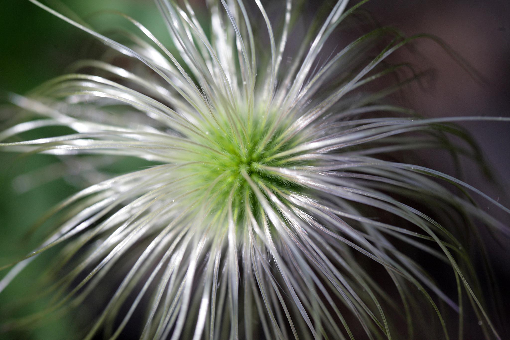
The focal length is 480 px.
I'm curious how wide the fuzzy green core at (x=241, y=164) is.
1.4 centimetres.
